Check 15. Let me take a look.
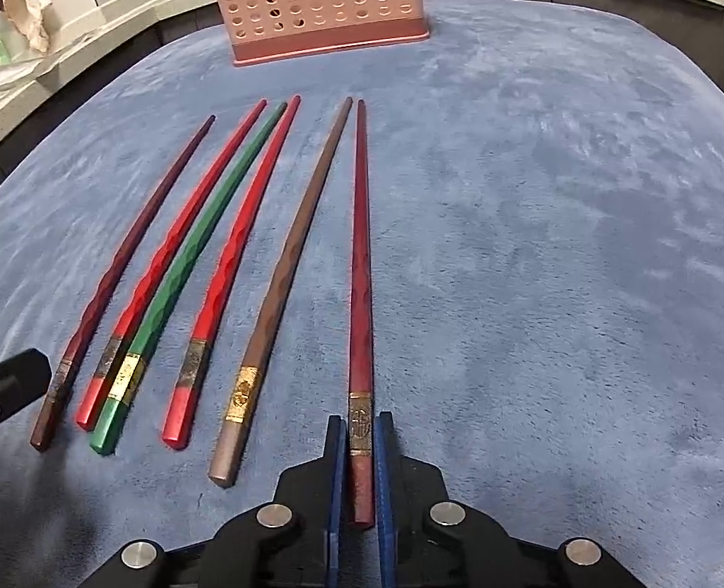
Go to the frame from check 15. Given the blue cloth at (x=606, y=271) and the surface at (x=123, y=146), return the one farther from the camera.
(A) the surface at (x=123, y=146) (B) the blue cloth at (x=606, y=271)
A
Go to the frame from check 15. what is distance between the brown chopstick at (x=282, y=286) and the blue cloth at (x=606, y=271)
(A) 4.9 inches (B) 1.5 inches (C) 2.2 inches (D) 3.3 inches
A
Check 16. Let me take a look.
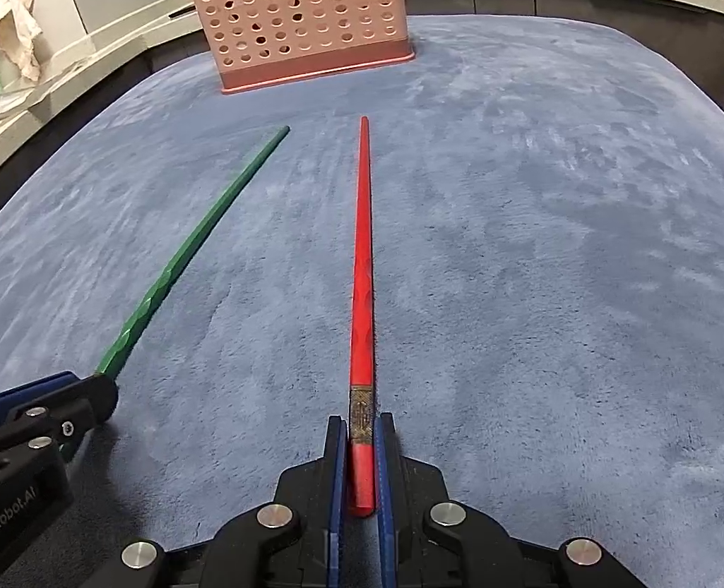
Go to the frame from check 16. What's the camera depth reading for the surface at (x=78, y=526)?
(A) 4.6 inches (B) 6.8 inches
A
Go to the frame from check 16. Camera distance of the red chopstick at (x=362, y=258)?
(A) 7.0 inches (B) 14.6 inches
A
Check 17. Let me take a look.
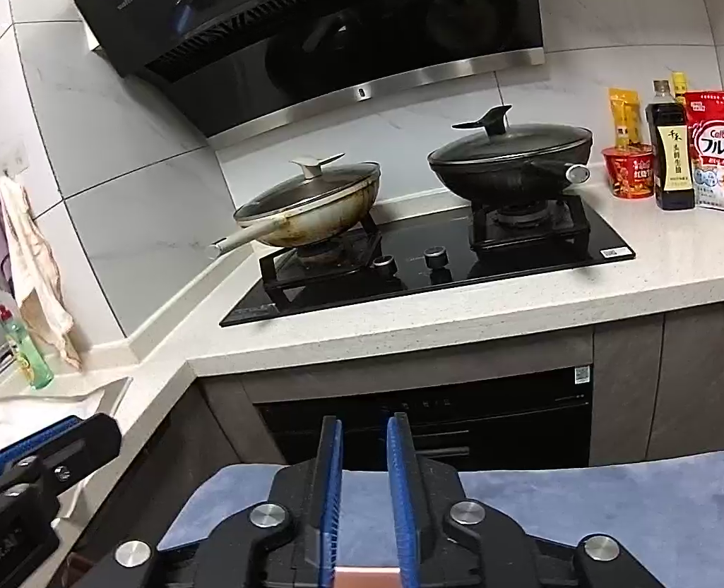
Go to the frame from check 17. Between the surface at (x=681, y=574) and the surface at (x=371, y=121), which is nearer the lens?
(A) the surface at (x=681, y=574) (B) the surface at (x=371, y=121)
A
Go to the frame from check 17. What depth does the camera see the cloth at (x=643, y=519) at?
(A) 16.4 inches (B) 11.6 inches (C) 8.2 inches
B
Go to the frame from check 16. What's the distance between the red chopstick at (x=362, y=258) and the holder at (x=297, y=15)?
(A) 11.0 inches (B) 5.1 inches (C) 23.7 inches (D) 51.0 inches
A
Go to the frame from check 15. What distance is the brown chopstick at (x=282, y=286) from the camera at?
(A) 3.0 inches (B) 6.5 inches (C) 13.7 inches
B
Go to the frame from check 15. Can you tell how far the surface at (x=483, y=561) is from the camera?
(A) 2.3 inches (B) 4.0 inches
A
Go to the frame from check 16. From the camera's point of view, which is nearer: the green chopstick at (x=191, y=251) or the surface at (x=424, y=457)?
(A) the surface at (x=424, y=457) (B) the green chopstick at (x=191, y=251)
A
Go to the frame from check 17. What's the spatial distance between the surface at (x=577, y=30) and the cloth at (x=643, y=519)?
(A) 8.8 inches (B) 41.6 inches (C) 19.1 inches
B
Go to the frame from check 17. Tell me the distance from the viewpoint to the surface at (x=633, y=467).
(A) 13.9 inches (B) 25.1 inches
A
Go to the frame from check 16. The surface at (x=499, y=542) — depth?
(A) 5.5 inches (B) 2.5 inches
B
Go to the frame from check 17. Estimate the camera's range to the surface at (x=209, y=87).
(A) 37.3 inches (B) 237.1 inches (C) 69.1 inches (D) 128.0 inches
A
